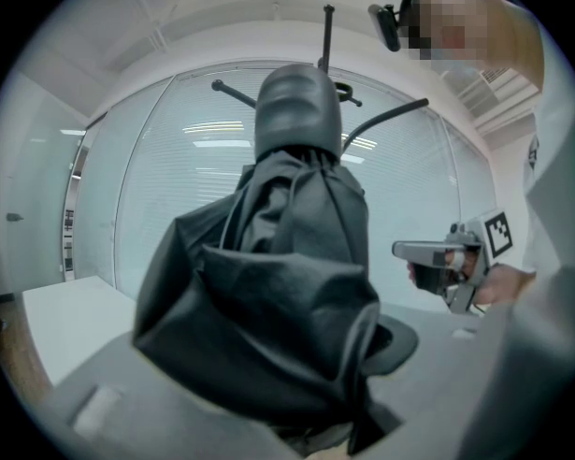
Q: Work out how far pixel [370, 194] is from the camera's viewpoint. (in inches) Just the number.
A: 31.6
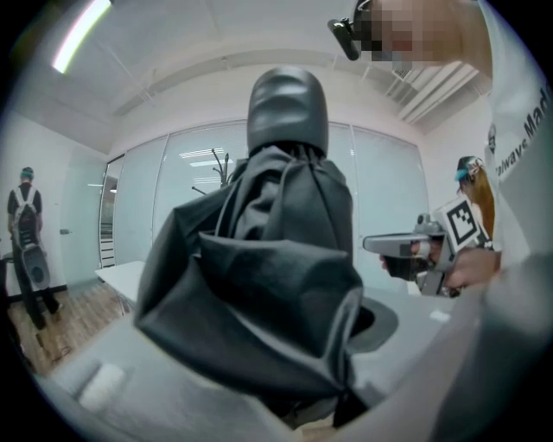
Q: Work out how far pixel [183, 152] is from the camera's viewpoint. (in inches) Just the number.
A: 58.0
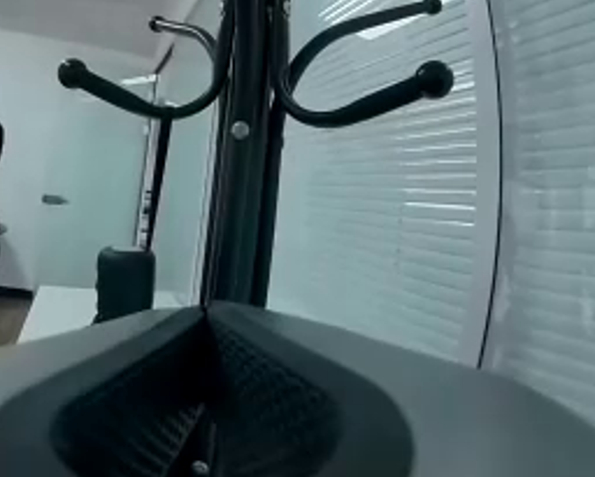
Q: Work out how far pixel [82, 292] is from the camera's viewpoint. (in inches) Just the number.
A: 66.8
